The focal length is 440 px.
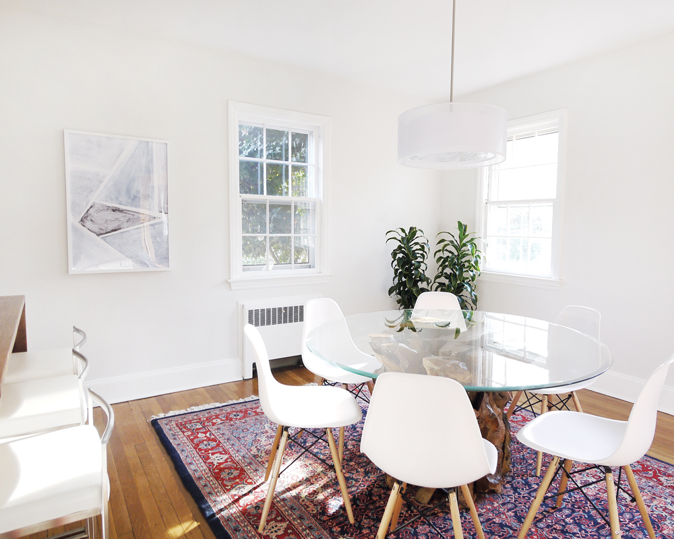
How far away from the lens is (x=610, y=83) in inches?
138

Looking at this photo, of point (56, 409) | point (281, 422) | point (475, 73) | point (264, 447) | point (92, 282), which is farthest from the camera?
point (475, 73)

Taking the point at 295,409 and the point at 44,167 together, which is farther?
the point at 44,167

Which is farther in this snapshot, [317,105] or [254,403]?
[317,105]

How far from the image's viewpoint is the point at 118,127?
3.23 metres

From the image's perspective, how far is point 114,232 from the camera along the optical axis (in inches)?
128

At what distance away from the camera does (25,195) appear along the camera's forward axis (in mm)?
2955

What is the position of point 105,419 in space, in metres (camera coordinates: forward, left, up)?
(3.11, 1.64, -1.06)

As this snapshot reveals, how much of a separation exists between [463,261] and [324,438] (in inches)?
94.5

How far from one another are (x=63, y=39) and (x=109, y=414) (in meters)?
2.90

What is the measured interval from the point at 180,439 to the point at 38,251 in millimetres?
1620

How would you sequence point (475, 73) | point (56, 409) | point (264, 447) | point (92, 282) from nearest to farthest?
point (56, 409) → point (264, 447) → point (92, 282) → point (475, 73)

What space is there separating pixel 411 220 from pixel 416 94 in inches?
52.7

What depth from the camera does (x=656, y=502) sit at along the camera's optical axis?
2.17 meters

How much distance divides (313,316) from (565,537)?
1801 millimetres

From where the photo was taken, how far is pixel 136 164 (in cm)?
329

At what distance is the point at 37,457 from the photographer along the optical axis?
51.6 inches

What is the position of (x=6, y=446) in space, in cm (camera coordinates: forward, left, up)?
(137, 103, -55)

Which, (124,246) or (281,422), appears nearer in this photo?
(281,422)

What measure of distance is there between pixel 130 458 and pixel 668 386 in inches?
147

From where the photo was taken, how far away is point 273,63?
381 centimetres

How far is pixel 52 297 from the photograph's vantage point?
122 inches

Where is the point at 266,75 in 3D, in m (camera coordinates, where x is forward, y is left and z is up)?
(3.80, 0.61, 1.67)
